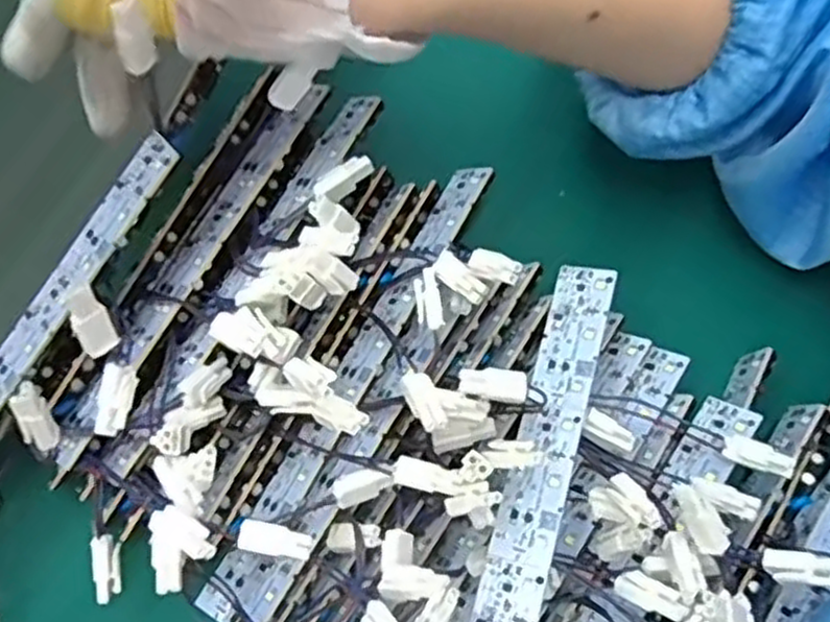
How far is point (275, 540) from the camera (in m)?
0.277
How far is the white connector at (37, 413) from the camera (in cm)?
27.3
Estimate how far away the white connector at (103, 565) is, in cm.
31.3
